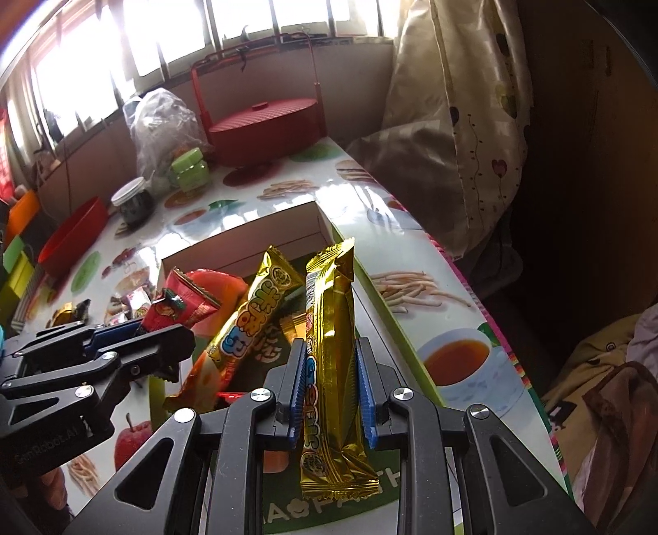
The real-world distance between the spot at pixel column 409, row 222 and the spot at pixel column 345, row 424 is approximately 19.2 cm.
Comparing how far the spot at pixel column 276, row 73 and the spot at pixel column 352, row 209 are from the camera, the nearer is the spot at pixel column 352, row 209.
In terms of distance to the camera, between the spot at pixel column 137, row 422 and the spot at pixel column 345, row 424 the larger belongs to the spot at pixel column 137, row 422.
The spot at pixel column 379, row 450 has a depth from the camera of 6.6 cm.
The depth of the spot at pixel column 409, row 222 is 22.8 cm.
